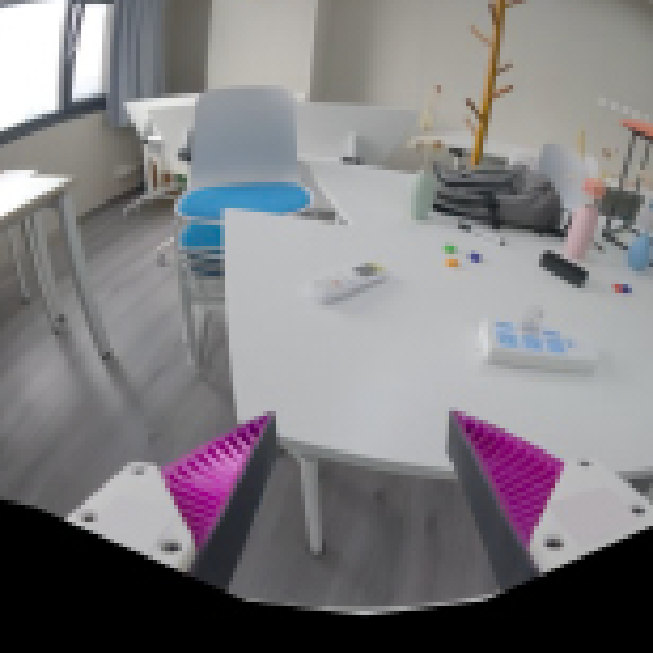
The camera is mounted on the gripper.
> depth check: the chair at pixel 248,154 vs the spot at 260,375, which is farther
chair at pixel 248,154
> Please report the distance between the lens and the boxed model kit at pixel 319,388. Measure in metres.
boxed model kit not visible
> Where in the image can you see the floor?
61,337
